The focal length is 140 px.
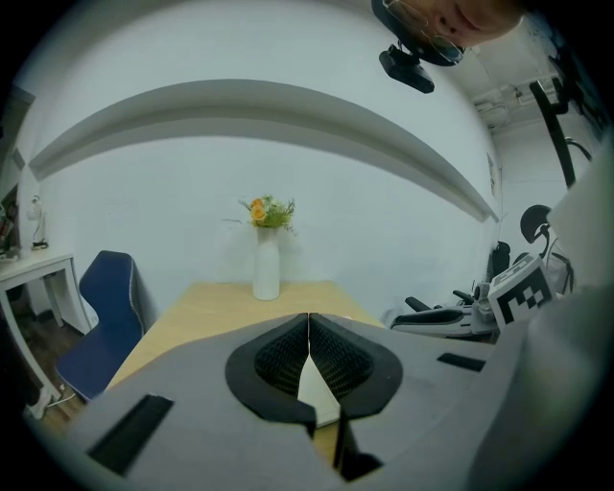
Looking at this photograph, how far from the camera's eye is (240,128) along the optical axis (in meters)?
0.47

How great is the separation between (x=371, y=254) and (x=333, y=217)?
291mm

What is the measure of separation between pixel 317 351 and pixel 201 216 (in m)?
0.60

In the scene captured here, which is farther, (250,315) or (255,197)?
(255,197)

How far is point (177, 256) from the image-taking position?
479 millimetres

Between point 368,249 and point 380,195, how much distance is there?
0.29 m

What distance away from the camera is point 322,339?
8.1 cm

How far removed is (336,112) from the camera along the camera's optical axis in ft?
1.57

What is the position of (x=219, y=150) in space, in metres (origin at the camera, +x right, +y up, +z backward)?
(-0.343, 0.371, -0.467)

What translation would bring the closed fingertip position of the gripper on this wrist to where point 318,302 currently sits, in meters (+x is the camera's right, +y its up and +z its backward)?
(0.034, -0.147, -0.354)

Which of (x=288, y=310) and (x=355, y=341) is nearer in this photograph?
(x=355, y=341)

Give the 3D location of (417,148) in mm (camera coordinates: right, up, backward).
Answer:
(615, 522, -590)

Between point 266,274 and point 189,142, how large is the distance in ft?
2.05

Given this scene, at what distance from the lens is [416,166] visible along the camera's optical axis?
2.381ft

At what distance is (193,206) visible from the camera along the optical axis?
47.4 cm

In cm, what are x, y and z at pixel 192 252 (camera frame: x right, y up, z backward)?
(-45.6, -3.9, -49.6)

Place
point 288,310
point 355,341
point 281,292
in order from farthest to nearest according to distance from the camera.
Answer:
point 281,292, point 288,310, point 355,341

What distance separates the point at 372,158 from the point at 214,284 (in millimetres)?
930

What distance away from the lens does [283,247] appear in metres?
0.59

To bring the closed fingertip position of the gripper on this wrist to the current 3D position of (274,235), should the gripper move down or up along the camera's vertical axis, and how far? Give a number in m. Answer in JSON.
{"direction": "up", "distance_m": 0.077}

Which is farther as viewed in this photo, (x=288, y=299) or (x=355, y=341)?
(x=288, y=299)

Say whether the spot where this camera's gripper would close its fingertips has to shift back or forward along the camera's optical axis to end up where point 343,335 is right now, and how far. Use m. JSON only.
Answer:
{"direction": "back", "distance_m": 0.042}

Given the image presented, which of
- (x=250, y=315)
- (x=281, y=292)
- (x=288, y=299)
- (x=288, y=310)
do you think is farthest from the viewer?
(x=281, y=292)

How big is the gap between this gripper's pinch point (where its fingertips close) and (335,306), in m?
0.38

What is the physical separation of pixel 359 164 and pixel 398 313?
0.98 meters

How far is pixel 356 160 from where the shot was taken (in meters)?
0.62

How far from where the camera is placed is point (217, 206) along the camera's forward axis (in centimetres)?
50.0
